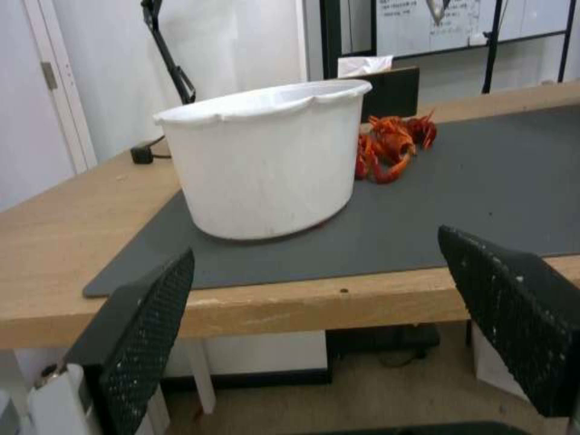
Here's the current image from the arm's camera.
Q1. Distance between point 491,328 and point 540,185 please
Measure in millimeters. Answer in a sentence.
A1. Going straight from point 491,328 to point 540,185 covers 285mm.

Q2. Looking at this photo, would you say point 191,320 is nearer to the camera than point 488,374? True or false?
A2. true

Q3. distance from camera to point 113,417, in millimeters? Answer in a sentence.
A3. Point 113,417 appears at a camera distance of 69mm.

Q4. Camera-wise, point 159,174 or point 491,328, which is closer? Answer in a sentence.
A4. In the comparison between point 159,174 and point 491,328, the closer to the camera is point 491,328.

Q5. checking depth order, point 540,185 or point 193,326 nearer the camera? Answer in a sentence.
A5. Between point 540,185 and point 193,326, the one more in the foreground is point 193,326.

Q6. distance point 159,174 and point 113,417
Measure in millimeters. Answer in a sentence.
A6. As the crow flies, point 159,174 to point 113,417 is 522mm.

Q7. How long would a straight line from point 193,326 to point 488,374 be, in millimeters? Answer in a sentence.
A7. Point 193,326 and point 488,374 sit about 1171mm from each other.

